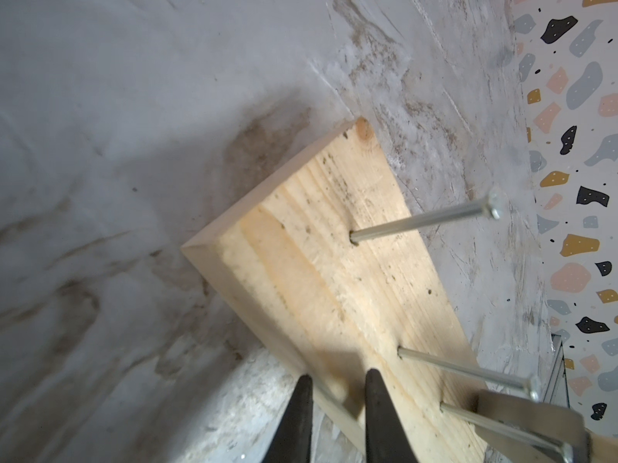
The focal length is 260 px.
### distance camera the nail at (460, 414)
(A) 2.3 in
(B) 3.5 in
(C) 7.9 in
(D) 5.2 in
D

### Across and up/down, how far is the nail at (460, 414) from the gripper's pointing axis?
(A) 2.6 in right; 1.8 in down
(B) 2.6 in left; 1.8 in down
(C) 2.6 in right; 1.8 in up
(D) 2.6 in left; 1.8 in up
A

